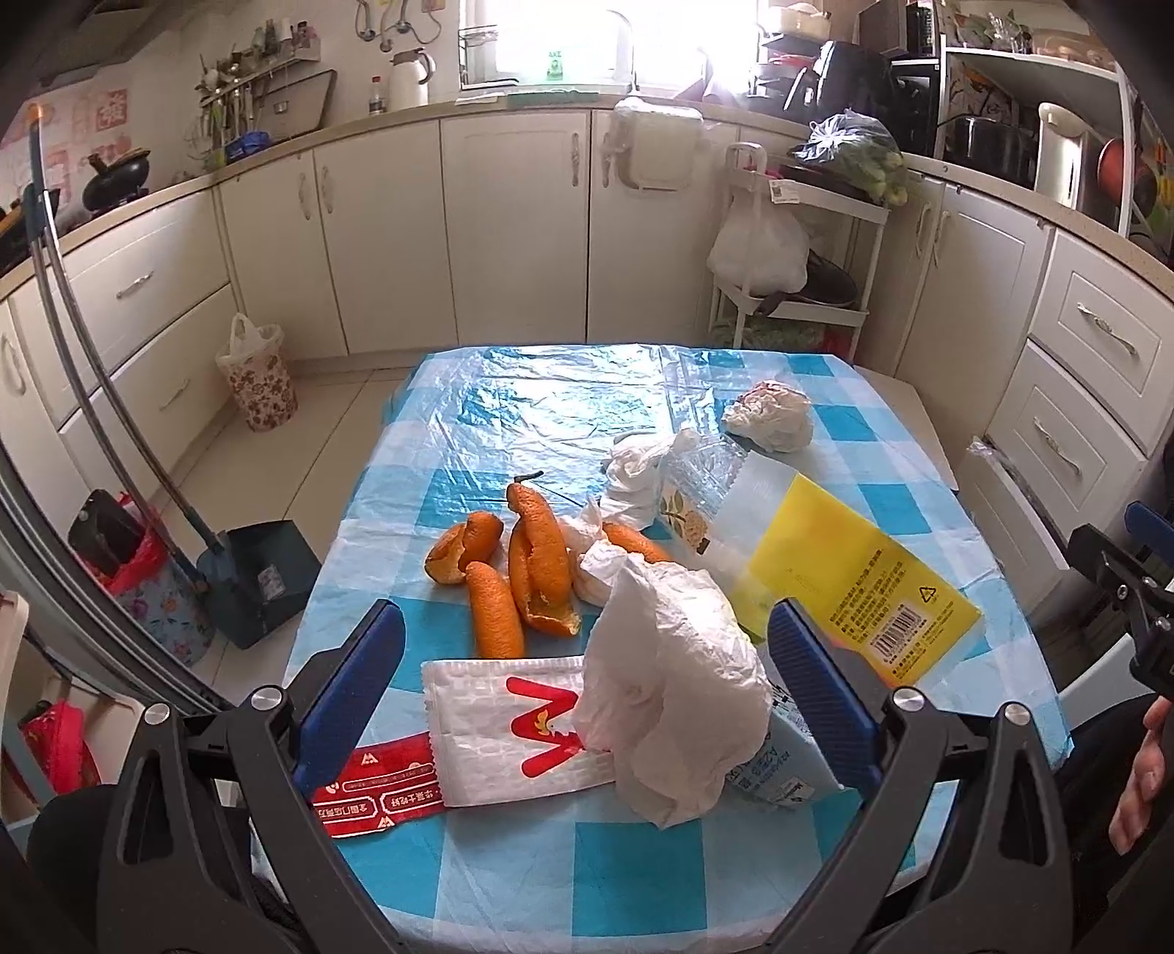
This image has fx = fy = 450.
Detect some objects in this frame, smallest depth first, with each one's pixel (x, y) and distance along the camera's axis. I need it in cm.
1. crumpled white tissue: [679, 696], 14.7 cm
2. red paper wrapper: [381, 787], 15.5 cm
3. yellow plastic packaging: [868, 592], 15.8 cm
4. white paper bag: [500, 730], 17.4 cm
5. orange peel: [497, 627], 21.0 cm
6. orange peel: [562, 620], 22.7 cm
7. orange peel: [548, 561], 23.4 cm
8. orange peel: [624, 536], 25.1 cm
9. orange peel: [477, 539], 25.2 cm
10. crumpled white tissue: [629, 497], 30.0 cm
11. crumpled white tissue: [775, 415], 33.7 cm
12. black dustpan: [250, 580], 65.6 cm
13. white rolling cart: [745, 163], 76.2 cm
14. white plastic bag: [778, 250], 80.4 cm
15. white plastic bag: [246, 340], 92.4 cm
16. floral trash bin: [260, 381], 98.7 cm

